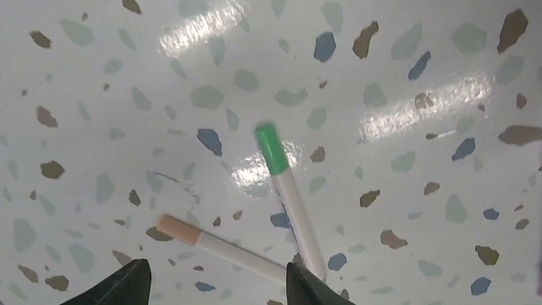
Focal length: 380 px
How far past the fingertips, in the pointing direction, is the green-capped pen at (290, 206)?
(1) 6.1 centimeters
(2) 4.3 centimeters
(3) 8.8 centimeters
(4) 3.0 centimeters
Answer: (3) 8.8 centimeters
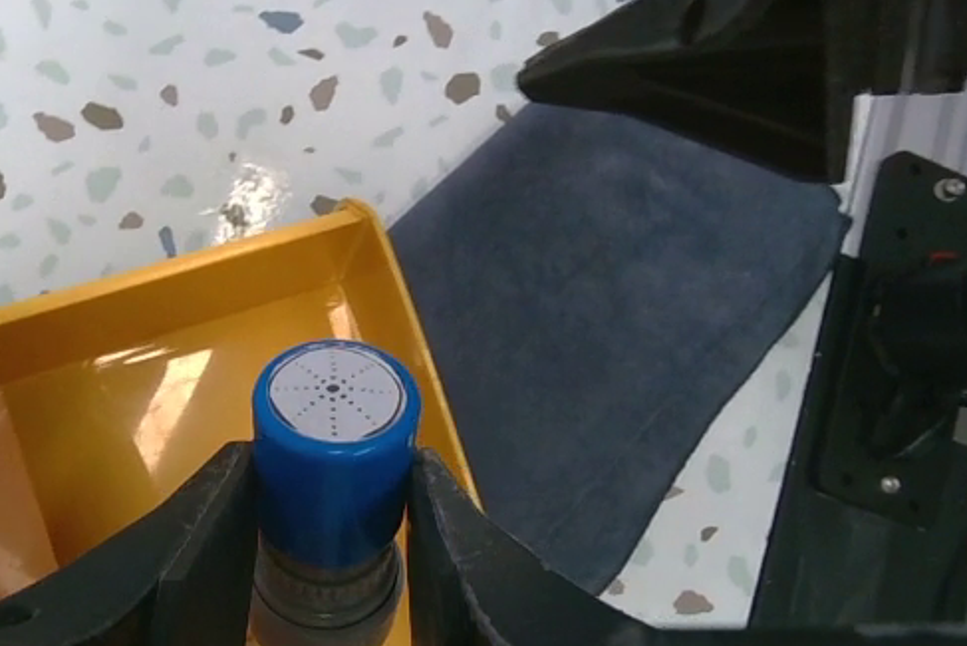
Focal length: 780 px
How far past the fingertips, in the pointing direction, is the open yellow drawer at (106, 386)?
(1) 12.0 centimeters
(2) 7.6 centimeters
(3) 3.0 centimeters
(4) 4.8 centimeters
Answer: (2) 7.6 centimeters
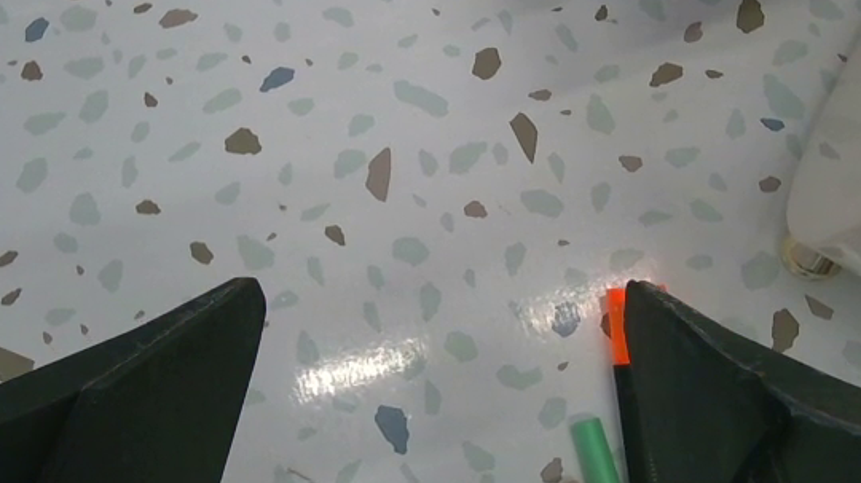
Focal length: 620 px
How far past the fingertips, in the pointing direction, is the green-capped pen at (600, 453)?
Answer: 0.8 centimeters
